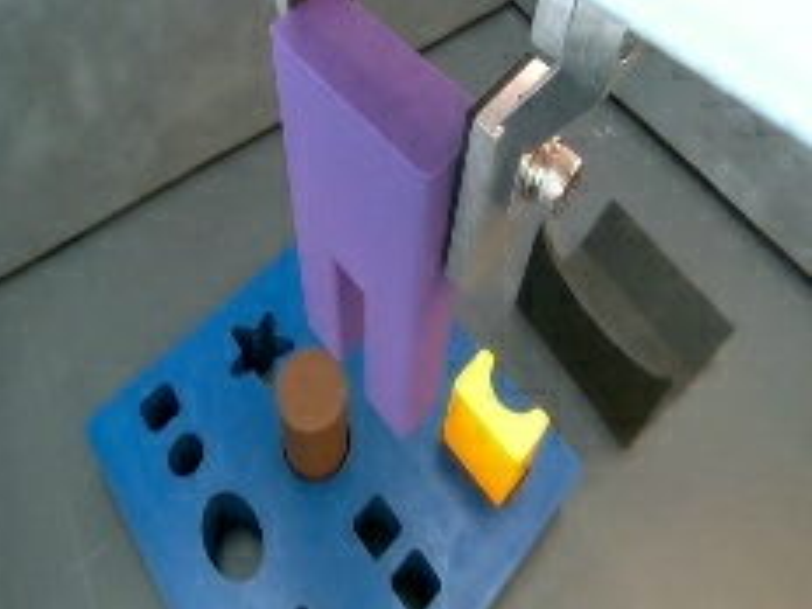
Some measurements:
Input: Do you know how wide the brown cylinder is? A rough figure will do.
Output: 3 cm
Input: For the log: distance between the brown cylinder at column 313, row 397 and the yellow block at column 495, row 442? A rough figure will do.
Output: 10 cm
